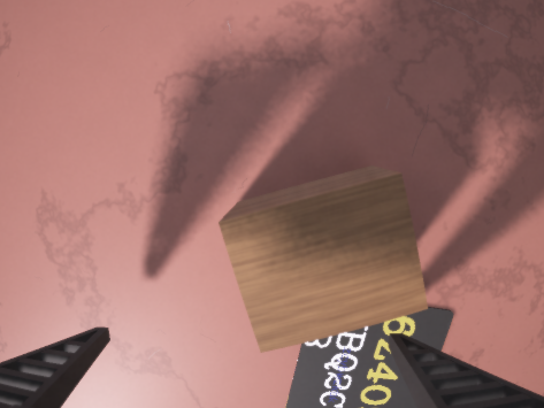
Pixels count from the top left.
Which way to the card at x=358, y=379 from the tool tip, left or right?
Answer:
With respect to the fingers, the card at x=358, y=379 is located on the right.
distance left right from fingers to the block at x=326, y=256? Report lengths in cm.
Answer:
The side-to-side move that centers the gripper on the block at x=326, y=256 is 2.2cm to the right.
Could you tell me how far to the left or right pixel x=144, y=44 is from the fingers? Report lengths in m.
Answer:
The left/right gap between the gripper fingers and pixel x=144, y=44 measures 0.035m to the left.
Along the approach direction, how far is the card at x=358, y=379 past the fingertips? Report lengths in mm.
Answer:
The along-axis distance from the fingertips to the card at x=358, y=379 works out to 13mm.
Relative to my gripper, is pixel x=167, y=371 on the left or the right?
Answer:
Measured against the claw, pixel x=167, y=371 lies left.
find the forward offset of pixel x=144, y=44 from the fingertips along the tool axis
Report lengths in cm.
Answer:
The forward offset of pixel x=144, y=44 from the gripper's fingertips along the tool axis is 1.6cm.
